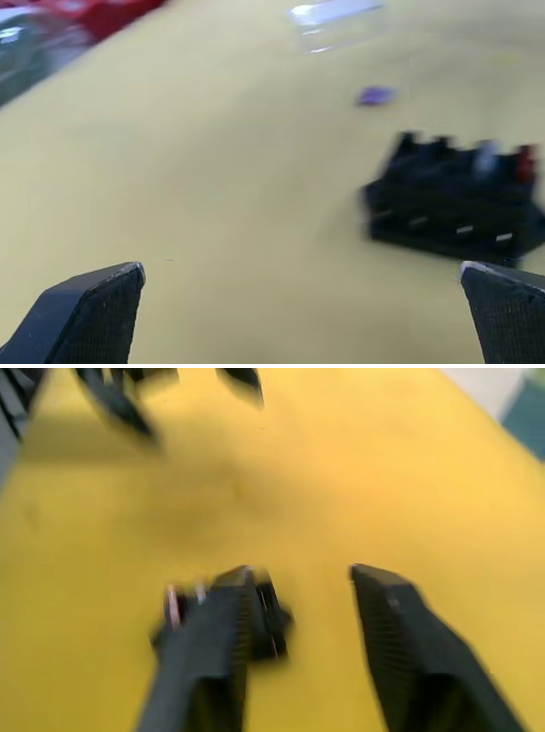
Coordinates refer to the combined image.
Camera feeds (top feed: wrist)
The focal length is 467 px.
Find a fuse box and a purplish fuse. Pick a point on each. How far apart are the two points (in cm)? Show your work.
Fuse box: pixel (455, 202), depth ≈ 18.6 cm
Purplish fuse: pixel (376, 95), depth ≈ 30.2 cm
Difference in the image plane ≈ 7.7 cm
Depth difference = 30.2 - 18.6 = 11.6 cm
Distance = sqrt(difference in the image plane^2 + depth difference^2) = sqrt(7.7^2 + 11.6^2) = 13.9 cm
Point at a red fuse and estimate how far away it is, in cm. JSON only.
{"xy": [522, 160], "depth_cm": 18.3}
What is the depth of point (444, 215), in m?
0.192
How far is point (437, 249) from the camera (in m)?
0.196
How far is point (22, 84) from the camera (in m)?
0.427
